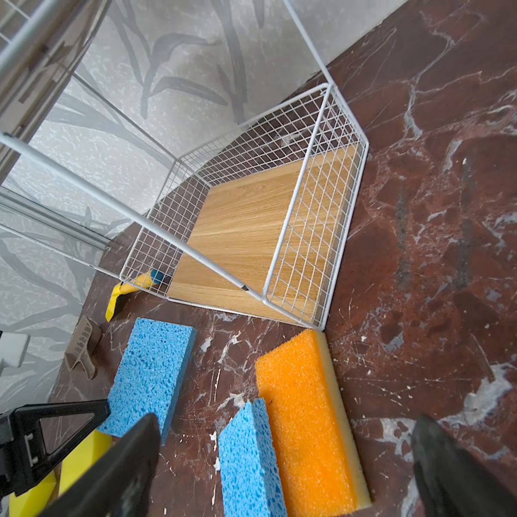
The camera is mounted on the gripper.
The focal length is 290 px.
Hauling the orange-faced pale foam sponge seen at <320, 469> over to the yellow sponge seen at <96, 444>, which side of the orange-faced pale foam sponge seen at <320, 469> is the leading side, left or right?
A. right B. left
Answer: B.
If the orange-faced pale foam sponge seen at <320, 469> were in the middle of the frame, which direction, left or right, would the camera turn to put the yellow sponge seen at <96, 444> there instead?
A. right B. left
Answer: B.
